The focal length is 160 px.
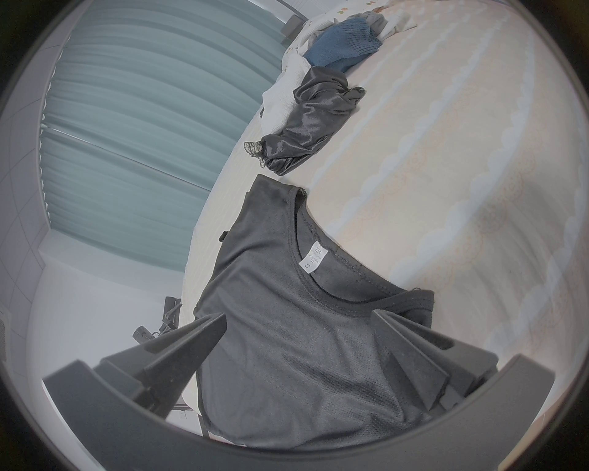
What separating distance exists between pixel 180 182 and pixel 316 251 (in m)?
1.782

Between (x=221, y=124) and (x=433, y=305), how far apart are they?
1635 millimetres

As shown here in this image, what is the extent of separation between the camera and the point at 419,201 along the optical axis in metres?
0.100

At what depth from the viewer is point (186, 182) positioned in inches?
54.91

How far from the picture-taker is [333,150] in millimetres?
192

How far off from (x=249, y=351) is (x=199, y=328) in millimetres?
179

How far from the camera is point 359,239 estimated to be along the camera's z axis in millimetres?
132

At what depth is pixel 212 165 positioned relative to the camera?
1.377 meters

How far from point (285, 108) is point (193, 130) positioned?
1.415 meters

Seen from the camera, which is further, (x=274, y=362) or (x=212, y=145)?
(x=212, y=145)

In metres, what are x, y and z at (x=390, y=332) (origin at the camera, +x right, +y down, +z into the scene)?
(0.049, 0.049, 0.065)

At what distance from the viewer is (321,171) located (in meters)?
0.198

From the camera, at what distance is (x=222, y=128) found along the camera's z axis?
3.826ft

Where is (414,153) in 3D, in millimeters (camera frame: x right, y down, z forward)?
(106, -72, 108)

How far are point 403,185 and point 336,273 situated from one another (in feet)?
0.316

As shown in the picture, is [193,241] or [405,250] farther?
[193,241]

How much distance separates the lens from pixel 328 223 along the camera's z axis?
0.539ft

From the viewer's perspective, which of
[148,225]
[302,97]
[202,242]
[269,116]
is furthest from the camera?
[148,225]

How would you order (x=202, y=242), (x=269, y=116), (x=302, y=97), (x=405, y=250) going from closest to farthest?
1. (x=405, y=250)
2. (x=302, y=97)
3. (x=269, y=116)
4. (x=202, y=242)

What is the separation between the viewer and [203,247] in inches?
27.06

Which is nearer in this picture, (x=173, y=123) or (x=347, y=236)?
(x=347, y=236)

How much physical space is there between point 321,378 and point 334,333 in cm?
4.6

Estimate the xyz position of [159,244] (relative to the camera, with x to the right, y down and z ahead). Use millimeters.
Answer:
(-1869, 125, 1802)
